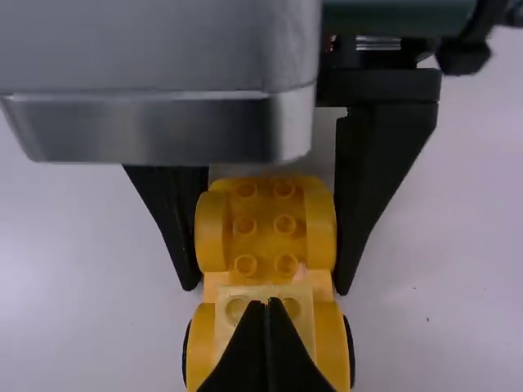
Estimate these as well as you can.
fingertip-to-pale yellow brick at x=303, y=314 lateral offset:
right: 13 millimeters
